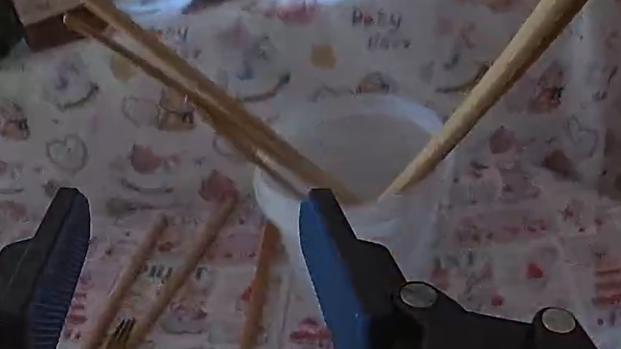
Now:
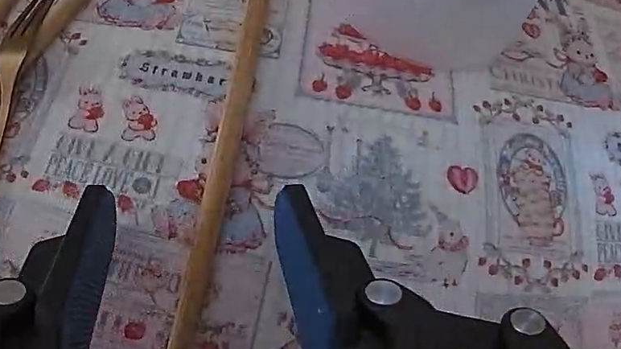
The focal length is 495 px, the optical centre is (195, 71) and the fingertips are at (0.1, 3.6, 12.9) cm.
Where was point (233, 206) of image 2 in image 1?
out of view
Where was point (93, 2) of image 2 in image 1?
[158, 320]
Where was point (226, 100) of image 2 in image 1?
out of view
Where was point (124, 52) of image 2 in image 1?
out of view
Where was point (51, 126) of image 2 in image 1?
out of view
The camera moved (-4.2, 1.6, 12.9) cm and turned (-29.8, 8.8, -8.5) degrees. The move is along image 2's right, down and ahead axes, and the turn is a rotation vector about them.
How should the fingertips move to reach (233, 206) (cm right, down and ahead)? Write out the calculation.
Same point in image 1: out of view, so can't triangulate
Depth by eye ≈ 13.2 cm
Right of the camera = (x - centre x) · depth / focal length = (233 - 195) · 13.2 / 495 = 1.0 cm
Down from the camera = (y - centre y) · depth / focal length = (206 - 71) · 13.2 / 495 = 3.6 cm
From the fingertips = (right, down, depth) - fingertips = (1.0, 3.6, 13.2) - (0.1, 3.6, 12.9) = (0.9, 0.0, 0.3) cm
Between the fingers? yes
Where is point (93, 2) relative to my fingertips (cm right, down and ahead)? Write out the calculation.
Same point in image 1: (158, 320)
Lens distortion: too large to triangulate
Depth by eye ≈ 18.1 cm
Right of the camera = (x - centre x) · depth / focal length = (93 - 195) · 18.1 / 495 = -3.7 cm
Down from the camera = (y - centre y) · depth / focal length = (2 - 71) · 18.1 / 495 = -2.5 cm
From the fingertips = (right, down, depth) - fingertips = (-3.7, -2.5, 18.1) - (0.1, 3.6, 12.9) = (-3.8, -6.1, 5.2) cm
Between the fingers? no
